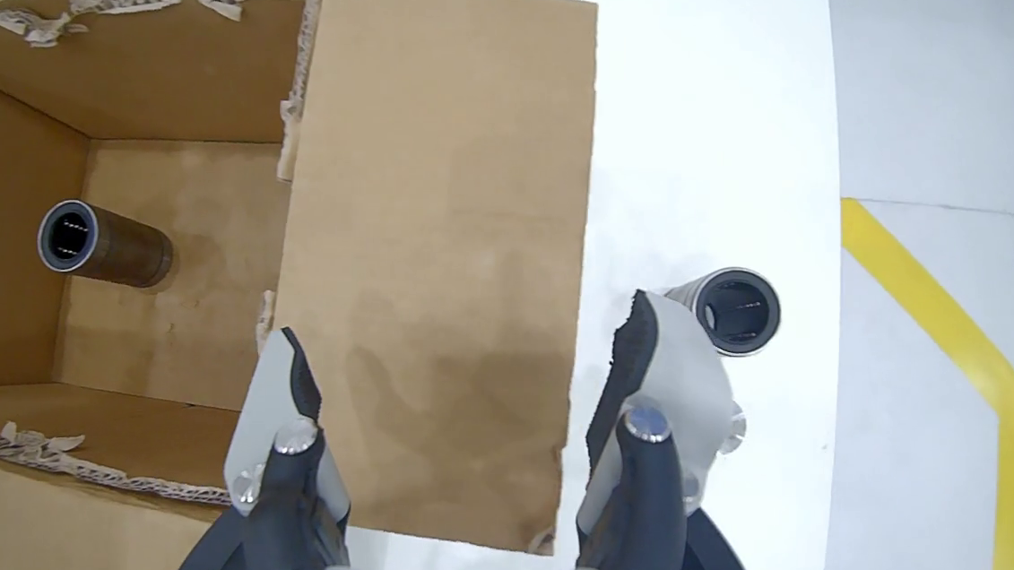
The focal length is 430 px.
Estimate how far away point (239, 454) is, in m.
0.090
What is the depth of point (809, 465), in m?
0.287
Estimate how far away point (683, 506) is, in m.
0.073
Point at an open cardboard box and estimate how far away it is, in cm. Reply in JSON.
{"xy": [99, 510], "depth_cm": 16.8}
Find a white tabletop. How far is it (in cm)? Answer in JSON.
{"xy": [710, 89], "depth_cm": 31.7}
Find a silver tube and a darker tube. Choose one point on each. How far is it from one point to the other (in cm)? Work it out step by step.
Silver tube: at (734, 306), depth: about 26.3 cm
Darker tube: at (99, 250), depth: about 27.8 cm
Difference across the image: about 42.0 cm
Depth difference = 27.8 - 26.3 = 1.5 cm
Distance = sqrt(difference across the image^2 + depth difference^2) = sqrt(42.0^2 + 1.5^2) = 42.0 cm
